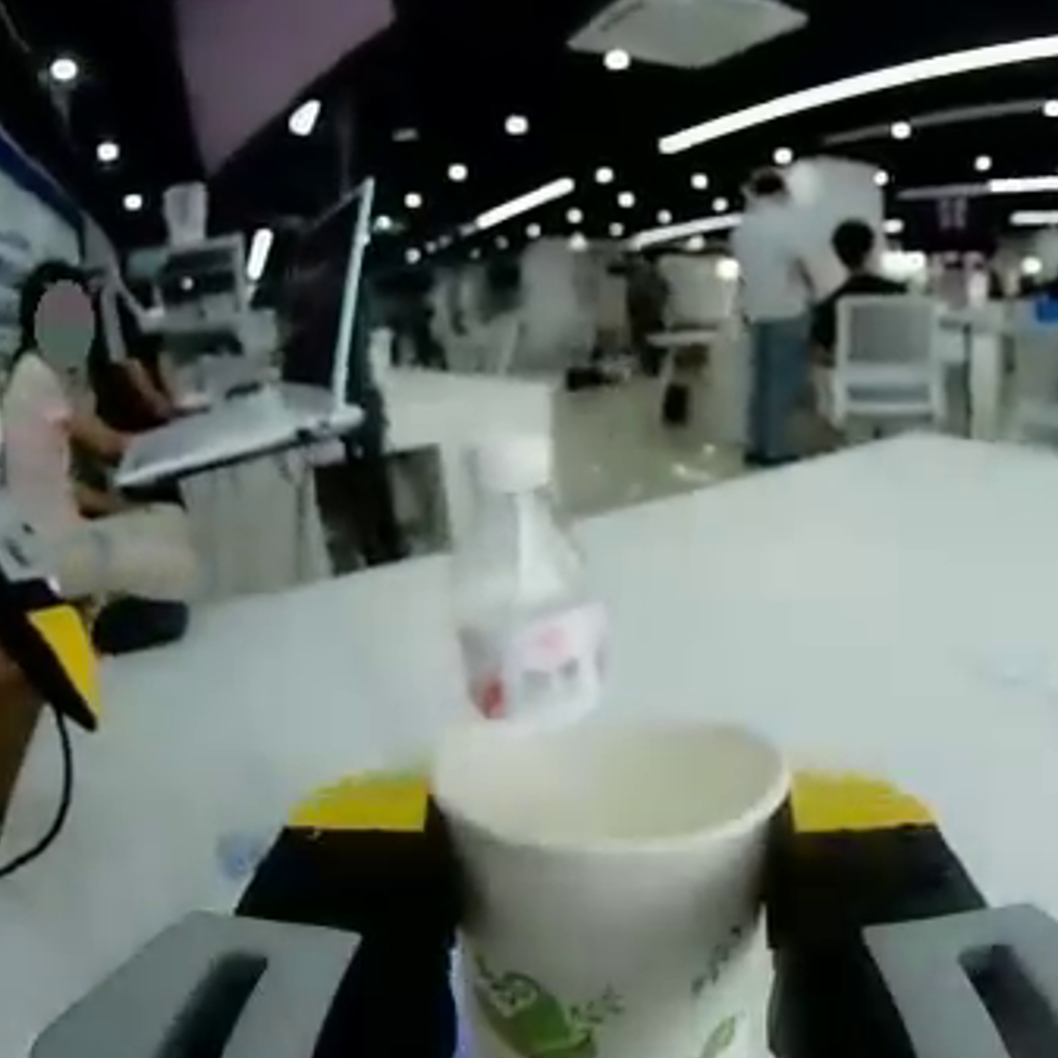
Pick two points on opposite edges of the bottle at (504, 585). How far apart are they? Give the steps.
Real size ≈ 5.0 cm
Endpoints: (455, 594), (582, 573)
Size in the image = √((582 − 455)² + (594 − 573)²) = 129 px
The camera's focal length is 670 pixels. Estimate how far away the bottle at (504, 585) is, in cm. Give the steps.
Distance from the camera = focal length × real size / size in the image = 670 × 5.0 / 129 = 26.0 cm
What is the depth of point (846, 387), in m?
2.685
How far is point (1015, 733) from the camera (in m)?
0.287
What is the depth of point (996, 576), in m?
0.475
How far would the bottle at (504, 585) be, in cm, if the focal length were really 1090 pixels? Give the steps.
Distance from the camera = focal length × real size / size in the image = 1090 × 5.0 / 129 = 42.2 cm
